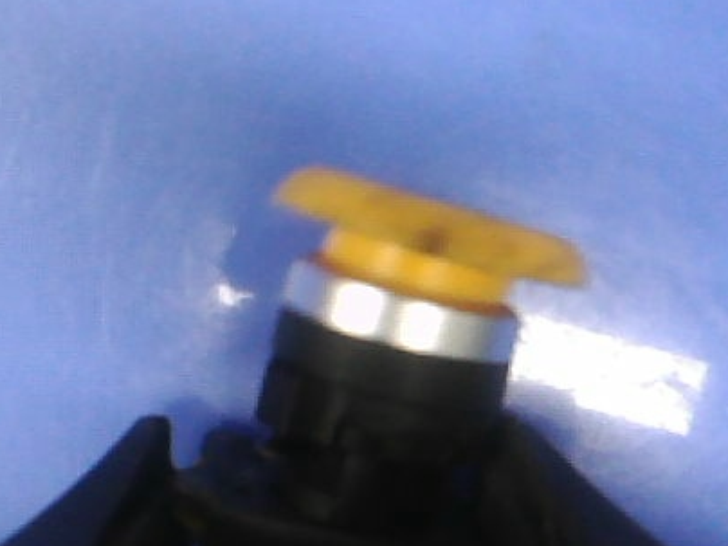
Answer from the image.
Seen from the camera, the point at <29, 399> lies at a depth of 13.6 centimetres.
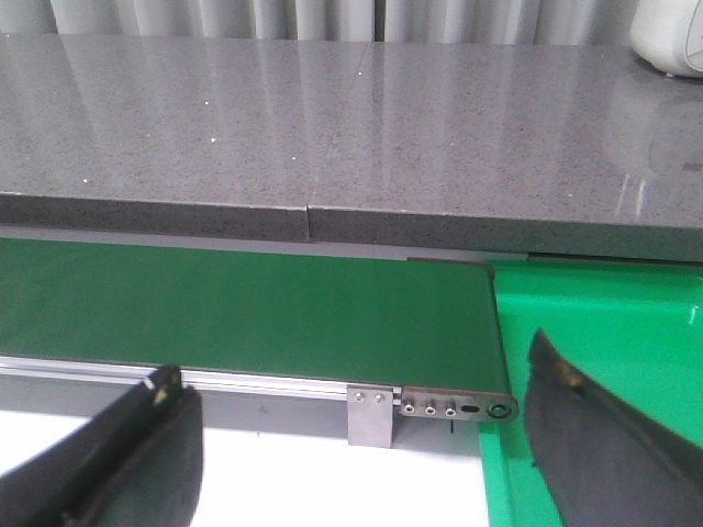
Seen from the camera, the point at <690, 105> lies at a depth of 75.9 centimetres.
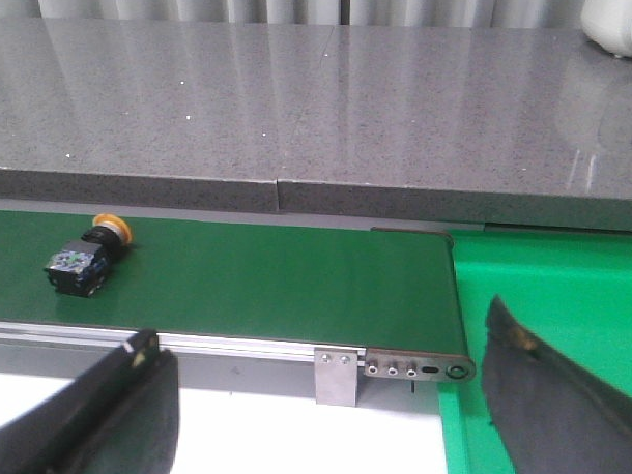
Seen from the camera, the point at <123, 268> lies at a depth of 46.3 centimetres.
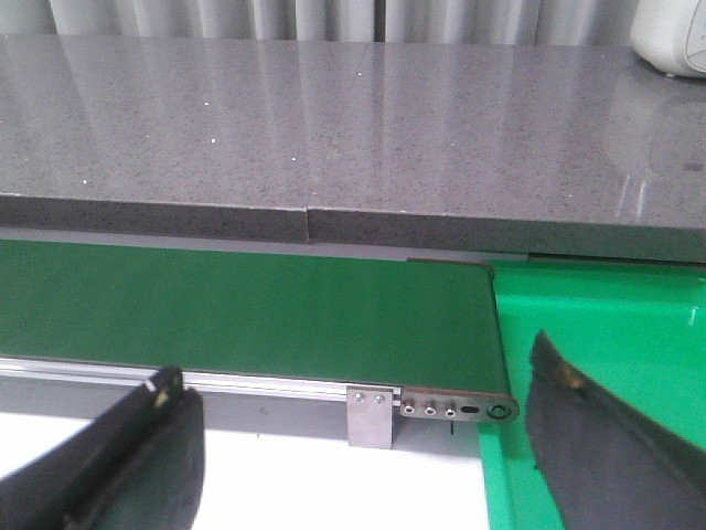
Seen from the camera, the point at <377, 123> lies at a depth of 72.5 centimetres.
